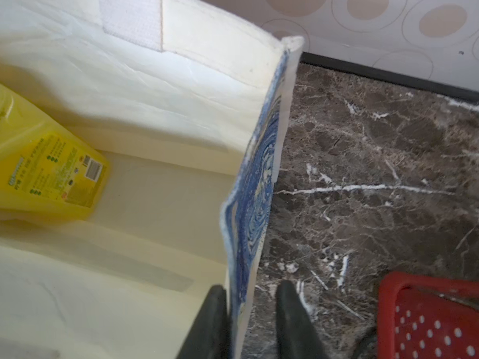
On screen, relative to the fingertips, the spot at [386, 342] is lower.
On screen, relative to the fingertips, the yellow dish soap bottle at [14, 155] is higher.
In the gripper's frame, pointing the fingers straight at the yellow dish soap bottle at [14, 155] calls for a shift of 0.212 m to the left and 0.025 m down.
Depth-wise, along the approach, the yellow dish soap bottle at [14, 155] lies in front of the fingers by 0.143 m.
